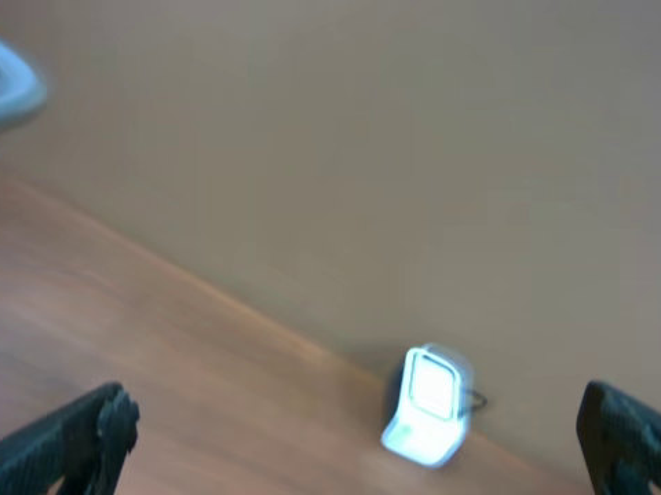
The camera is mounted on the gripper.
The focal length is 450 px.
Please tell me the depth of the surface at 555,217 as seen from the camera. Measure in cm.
About 54.4cm
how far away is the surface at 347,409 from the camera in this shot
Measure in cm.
About 58.2cm
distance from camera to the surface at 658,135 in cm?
About 48.6cm
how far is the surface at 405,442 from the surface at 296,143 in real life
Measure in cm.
About 39.9cm
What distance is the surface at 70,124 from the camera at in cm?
About 59.8cm
